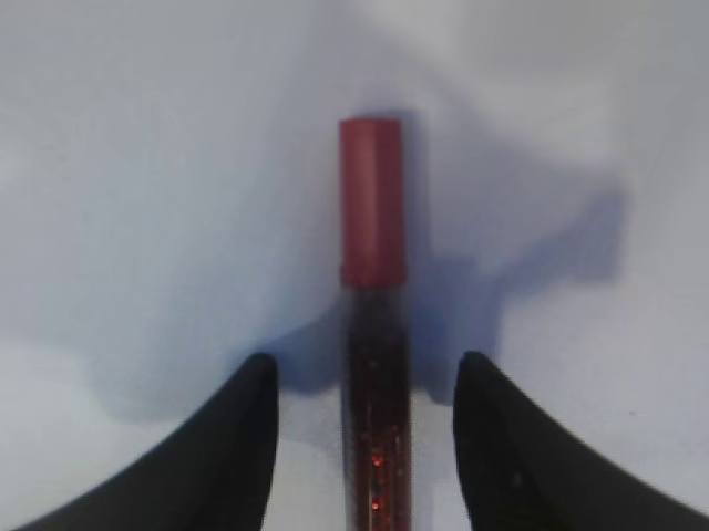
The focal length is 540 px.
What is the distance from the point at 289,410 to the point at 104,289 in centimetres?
4.6

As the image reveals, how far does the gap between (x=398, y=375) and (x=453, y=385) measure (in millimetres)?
21

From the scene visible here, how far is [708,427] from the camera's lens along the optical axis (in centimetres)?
13.2

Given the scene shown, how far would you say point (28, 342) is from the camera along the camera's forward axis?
0.109 meters

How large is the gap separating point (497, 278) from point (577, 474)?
0.049 meters

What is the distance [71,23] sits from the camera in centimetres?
9.7

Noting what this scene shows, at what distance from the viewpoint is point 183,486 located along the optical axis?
0.071 m

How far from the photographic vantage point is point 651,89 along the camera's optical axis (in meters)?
0.112

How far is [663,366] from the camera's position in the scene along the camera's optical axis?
12.7 centimetres

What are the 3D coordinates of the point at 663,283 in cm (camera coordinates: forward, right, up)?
(12.2, 6.8, -0.8)

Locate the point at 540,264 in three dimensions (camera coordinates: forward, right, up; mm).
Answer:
(118, 40, -4)

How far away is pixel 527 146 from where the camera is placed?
0.112 meters

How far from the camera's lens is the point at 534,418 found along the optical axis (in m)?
0.090

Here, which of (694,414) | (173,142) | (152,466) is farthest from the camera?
(694,414)

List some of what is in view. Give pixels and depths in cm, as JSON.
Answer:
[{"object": "colored glue", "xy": [376, 333], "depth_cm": 10.4}]

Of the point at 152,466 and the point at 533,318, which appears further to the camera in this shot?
the point at 533,318

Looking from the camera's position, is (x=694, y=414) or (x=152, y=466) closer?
(x=152, y=466)

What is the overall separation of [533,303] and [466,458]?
0.036 m
